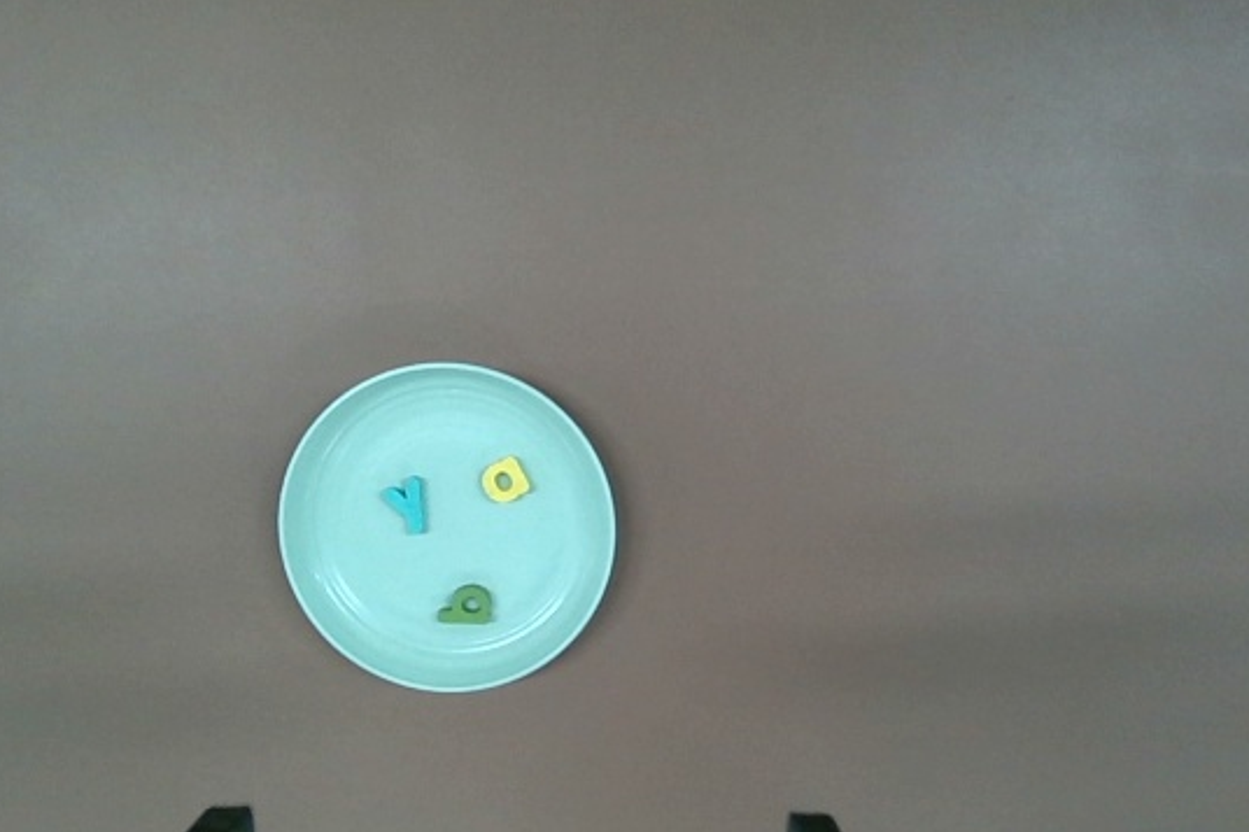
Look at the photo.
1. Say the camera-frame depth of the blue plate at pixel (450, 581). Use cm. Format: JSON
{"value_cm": 55.8}
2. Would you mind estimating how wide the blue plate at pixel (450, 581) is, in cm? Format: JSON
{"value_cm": 19.8}
